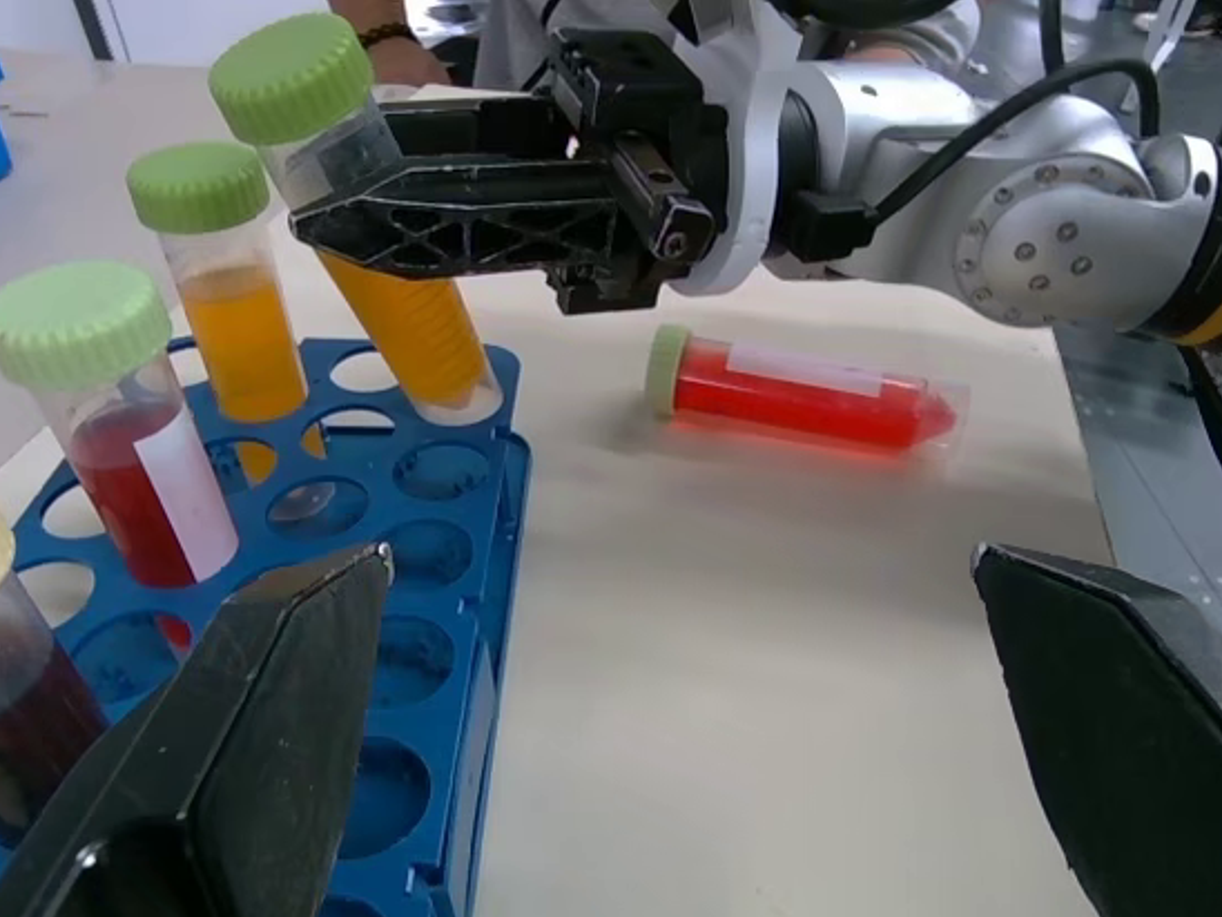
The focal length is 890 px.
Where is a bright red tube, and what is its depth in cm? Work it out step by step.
Location: (803, 396)
Edge pixels: (647, 367), (951, 428)
Span in the image = sqrt((951 - 647)^2 + (428 - 367)^2) = 310 px
Physical span ≈ 11.3 cm
Distance from the camera = focal length * physical span / span in the image = 890 * 11.3 / 310 = 32.4 cm
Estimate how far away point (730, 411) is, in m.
0.328
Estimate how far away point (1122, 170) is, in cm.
23.5
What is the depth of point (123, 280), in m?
0.183
